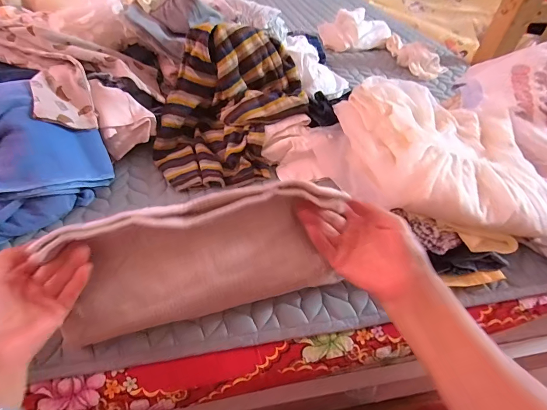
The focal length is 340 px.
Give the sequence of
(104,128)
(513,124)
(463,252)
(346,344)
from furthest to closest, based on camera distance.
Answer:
(513,124), (104,128), (463,252), (346,344)

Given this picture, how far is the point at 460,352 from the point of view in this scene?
1.105 feet

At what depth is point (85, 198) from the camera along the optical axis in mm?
512

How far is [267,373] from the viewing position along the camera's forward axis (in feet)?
1.339

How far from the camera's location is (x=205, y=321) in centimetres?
40.0

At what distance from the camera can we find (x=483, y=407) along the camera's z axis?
0.324 meters

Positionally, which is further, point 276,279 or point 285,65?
point 285,65

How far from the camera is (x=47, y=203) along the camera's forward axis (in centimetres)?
45.2

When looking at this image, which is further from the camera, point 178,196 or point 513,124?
point 513,124

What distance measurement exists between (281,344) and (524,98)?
0.580 meters

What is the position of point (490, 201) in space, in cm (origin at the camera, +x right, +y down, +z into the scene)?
(26.5, -0.4, 45.1)

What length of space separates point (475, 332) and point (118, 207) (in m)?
0.473

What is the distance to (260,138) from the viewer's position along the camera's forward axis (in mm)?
564

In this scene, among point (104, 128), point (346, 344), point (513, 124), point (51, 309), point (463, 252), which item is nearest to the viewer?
point (51, 309)

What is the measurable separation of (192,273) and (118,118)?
1.073 ft

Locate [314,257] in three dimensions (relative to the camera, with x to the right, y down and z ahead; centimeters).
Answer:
(4.6, 6.1, 40.5)

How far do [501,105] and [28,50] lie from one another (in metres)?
0.778

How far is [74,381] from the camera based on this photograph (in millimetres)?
355

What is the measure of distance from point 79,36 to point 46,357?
0.494 metres

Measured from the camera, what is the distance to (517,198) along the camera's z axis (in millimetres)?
460

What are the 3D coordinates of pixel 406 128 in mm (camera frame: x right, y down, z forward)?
(186, -109, 505)

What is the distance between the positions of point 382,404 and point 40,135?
2.779 feet

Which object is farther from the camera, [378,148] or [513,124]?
[513,124]
